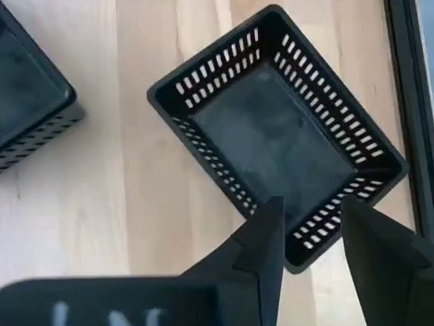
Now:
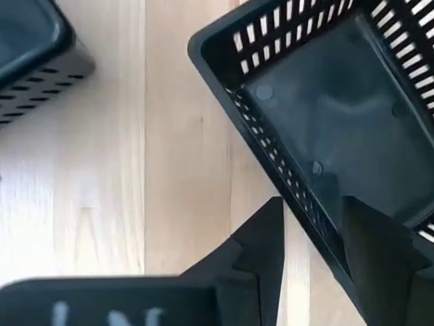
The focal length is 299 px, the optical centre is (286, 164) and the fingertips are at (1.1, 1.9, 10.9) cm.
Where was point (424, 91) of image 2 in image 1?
[315, 108]
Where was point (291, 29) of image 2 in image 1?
[217, 76]
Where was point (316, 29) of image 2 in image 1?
[237, 74]
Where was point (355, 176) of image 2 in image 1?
[276, 172]
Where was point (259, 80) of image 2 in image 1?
[201, 111]
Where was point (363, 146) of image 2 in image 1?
[279, 150]
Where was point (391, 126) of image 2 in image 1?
[298, 134]
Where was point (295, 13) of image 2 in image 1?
[216, 66]
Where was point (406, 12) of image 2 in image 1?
[291, 59]
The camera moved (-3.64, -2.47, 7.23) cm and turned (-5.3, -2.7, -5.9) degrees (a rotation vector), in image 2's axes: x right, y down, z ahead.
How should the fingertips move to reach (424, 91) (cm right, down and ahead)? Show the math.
In image 1: (315, 108)
Lens distortion: small
With the camera's turn undone = (315, 108) rotated by (5.3, 2.7, 5.9) degrees = (337, 83)
Disparity in x = 337 - 424 = -87 px
Pixels from centre = 337 - 286 = 51 px
Depth = (focal length × move right - pixels from centre × move ahead) / disparity = (299 × (-3.64) - 51 × 7.23) / (-87) = (-1088.36 - 368.73) / (-87) = -1457.09 / (-87) = 16.7 cm
Right of the camera = (x - centre x) × depth / focal length = (424 - 286) × 16.7 / 299 = 7.7 cm
Down from the camera = (y - centre y) × depth / focal length = (91 - 164) × 16.7 / 299 = -4.1 cm
From the fingertips = (right, down, depth) - fingertips = (7.7, -4.1, 16.7) - (1.1, 1.9, 10.9) = (6.6, -6.0, 5.8) cm
Between the fingers? no
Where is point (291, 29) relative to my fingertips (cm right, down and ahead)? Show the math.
In image 1: (217, 76)
Lens distortion: small
With the camera's turn undone = (217, 76) rotated by (5.3, 2.7, 5.9) degrees = (241, 40)
Disparity in x = 241 - 291 = -50 px
Pixels from centre = 241 - 286 = -45 px
Depth = (focal length × move right - pixels from centre × move ahead) / disparity = (299 × (-3.64) - (-45) × 7.23) / (-50) = (-1088.36 - (-325.35)) / (-50) = -763.01 / (-50) = 15.3 cm
Right of the camera = (x - centre x) × depth / focal length = (291 - 286) × 15.3 / 299 = 0.3 cm
Down from the camera = (y - centre y) × depth / focal length = (29 - 164) × 15.3 / 299 = -6.9 cm
From the fingertips = (right, down, depth) - fingertips = (0.3, -6.9, 15.3) - (1.1, 1.9, 10.9) = (-0.8, -8.8, 4.4) cm
Between the fingers? no
